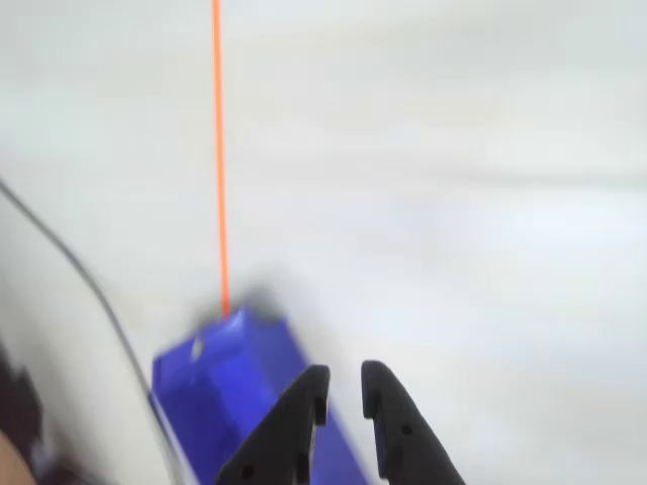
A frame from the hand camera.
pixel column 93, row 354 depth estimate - 42 cm
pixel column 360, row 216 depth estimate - 26 cm
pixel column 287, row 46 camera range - 28 cm
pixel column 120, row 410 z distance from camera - 42 cm
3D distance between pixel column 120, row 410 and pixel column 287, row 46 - 42 cm
